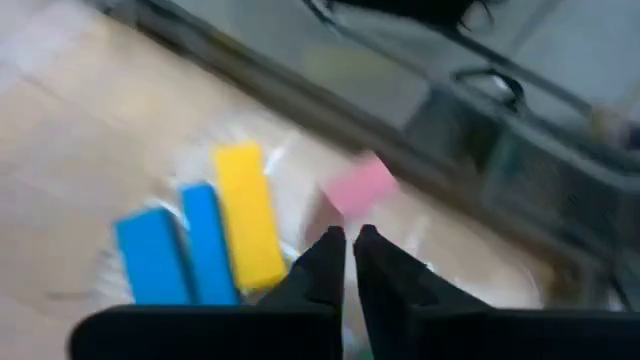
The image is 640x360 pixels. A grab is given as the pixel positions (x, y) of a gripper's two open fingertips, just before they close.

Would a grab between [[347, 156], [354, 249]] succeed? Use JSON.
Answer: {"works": true}

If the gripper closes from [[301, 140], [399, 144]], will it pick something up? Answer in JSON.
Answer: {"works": false, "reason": "misses"}

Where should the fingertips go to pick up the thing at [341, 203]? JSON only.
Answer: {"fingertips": [[335, 169], [368, 239]]}

